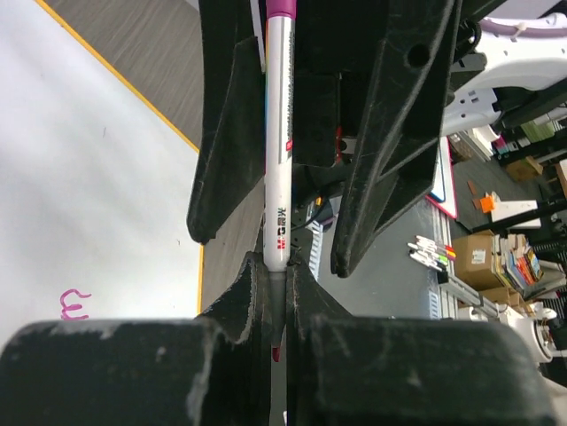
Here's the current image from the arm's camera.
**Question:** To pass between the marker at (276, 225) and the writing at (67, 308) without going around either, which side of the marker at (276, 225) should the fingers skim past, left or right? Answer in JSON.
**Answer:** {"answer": "left"}

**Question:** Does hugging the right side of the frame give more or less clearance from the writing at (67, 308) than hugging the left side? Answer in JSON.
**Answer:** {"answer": "more"}

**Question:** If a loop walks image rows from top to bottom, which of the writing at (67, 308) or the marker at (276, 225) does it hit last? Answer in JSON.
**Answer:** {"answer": "the writing"}

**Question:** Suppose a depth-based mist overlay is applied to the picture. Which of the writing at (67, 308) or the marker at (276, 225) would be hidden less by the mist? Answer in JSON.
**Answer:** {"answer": "the marker"}

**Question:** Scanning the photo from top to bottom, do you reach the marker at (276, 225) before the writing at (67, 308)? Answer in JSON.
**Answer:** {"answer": "yes"}

